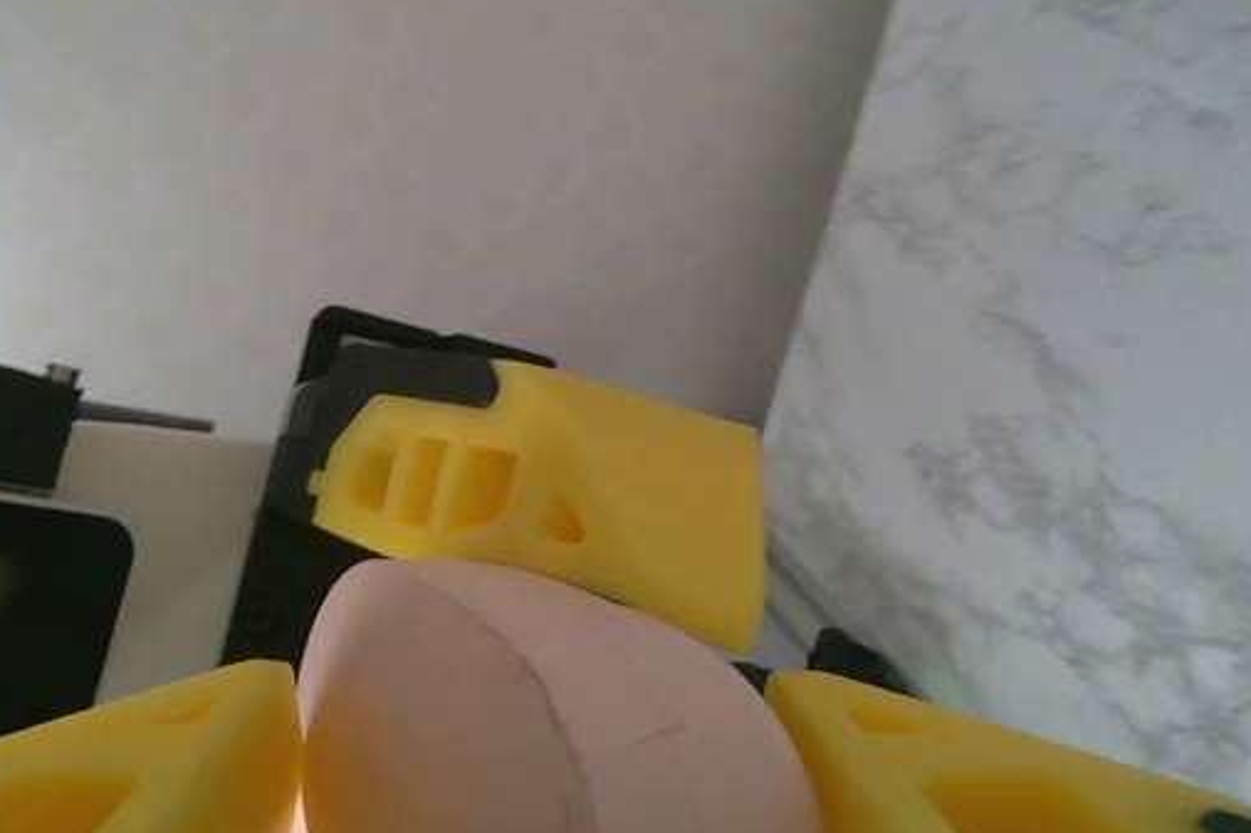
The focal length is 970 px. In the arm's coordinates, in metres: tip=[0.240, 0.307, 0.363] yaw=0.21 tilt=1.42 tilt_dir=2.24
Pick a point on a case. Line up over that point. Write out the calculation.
Case: at (552, 750)
Going straight down, the gripper lands at: (541, 695)
Offset right in the image ≈ 0.025 m
Offset up in the image ≈ -0.011 m
Image right, in the arm's axes = (cos(yaw), sin(yaw)) = (cos(0.21), sin(0.21)) = (0.978, 0.208)
Image up, in the arm's axes = (-sin(yaw), cos(yaw)) = (-0.208, 0.978)
Move = offset right × image right + offset up × image up = 0.025 × (0.978, 0.208) + (-0.011) × (-0.208, 0.978) = (0.027, -0.006) m
Target = tip + move = (0.240, 0.307) + (0.027, -0.006) = (0.267, 0.301) m
Distance to move = √(0.027² + (-0.006)²) = 0.028 m
Already lined up (within 0.02 m)? 0.028 ≥ 0.02, so no
